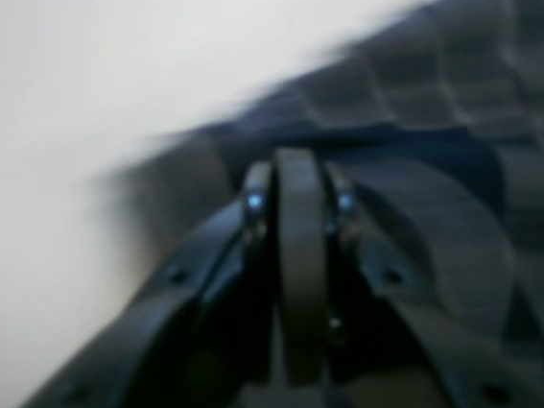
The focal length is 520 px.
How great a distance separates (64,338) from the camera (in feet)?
0.650

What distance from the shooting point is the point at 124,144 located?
21.9 cm

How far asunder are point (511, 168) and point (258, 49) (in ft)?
0.407

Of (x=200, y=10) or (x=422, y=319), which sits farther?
(x=200, y=10)

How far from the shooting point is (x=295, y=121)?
222 millimetres

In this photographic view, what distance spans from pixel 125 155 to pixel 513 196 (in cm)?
16.7

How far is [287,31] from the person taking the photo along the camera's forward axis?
238 mm

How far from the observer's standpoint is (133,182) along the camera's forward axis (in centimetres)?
21.6

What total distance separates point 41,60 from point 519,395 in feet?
0.730

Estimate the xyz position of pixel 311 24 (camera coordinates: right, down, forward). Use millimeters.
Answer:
(18, -81, 239)

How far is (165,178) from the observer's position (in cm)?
21.5

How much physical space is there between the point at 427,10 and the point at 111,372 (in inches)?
8.98

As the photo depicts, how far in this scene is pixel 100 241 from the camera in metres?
0.209

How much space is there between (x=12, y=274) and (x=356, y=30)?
0.581 ft

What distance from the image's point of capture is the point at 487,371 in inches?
2.50

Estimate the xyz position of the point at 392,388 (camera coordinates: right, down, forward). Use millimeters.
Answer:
(18, 28, 76)

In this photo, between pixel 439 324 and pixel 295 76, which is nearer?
pixel 439 324

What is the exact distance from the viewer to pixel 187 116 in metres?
0.225

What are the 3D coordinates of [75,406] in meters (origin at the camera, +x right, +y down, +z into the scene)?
(-0.023, 0.023, 0.060)

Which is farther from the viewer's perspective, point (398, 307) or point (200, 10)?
point (200, 10)

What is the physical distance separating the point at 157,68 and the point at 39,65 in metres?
0.048
